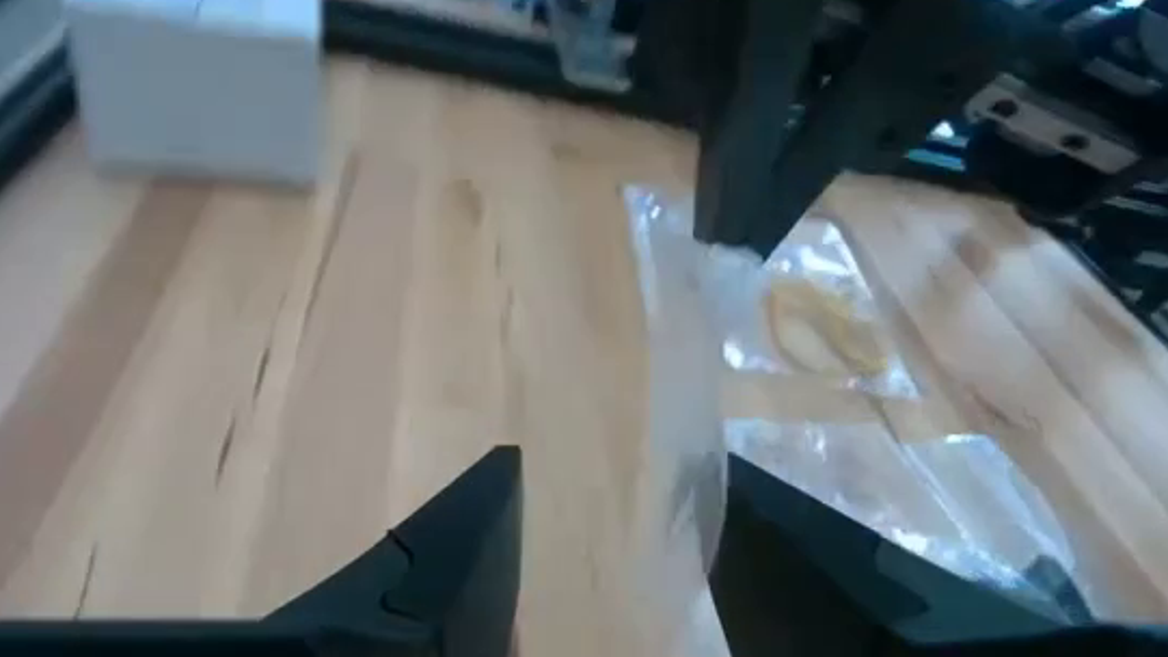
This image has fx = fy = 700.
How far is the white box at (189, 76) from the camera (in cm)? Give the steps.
Actual size ~ 10.3 cm
Edge pixels: (76, 76), (318, 76)
Size in pixels = 318 - 76 = 242 px
Depth = focal length * actual size / size in pixels = 700 * 10.3 / 242 = 29.8 cm
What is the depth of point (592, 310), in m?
0.36
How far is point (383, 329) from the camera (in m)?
0.31
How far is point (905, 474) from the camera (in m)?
0.33
